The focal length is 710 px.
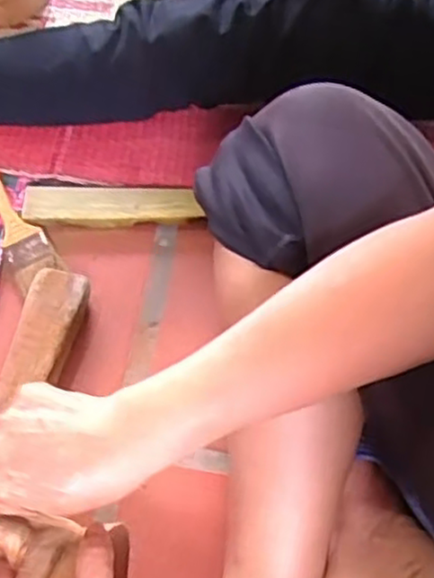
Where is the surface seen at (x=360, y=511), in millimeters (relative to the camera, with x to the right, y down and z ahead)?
(99, 153, 503)

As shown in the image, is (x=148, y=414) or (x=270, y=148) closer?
(x=148, y=414)

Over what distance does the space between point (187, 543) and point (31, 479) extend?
0.606 feet

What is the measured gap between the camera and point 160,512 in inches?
22.52

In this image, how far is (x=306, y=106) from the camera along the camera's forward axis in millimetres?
490

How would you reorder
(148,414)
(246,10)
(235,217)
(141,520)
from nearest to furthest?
(148,414) < (235,217) < (141,520) < (246,10)

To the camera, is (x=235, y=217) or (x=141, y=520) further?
(x=141, y=520)

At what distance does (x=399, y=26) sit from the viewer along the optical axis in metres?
0.671

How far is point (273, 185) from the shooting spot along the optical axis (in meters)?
0.475

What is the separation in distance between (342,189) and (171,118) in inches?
13.47

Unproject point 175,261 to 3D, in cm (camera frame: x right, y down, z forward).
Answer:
(-4.0, -2.6, 68.5)

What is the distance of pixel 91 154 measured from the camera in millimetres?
737

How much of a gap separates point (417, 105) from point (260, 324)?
1.419 feet

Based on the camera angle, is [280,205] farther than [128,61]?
No

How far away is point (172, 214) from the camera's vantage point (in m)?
0.692

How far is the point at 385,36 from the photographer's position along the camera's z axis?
2.235 ft

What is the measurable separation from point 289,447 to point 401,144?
214 mm

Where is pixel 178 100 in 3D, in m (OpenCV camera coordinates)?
(-0.040, -0.195, 0.730)

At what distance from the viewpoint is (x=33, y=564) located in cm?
46.4

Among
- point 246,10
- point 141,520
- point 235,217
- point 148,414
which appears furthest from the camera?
point 246,10

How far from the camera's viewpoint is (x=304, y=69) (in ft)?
2.340

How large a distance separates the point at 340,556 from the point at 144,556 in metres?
0.158

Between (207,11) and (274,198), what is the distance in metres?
0.274
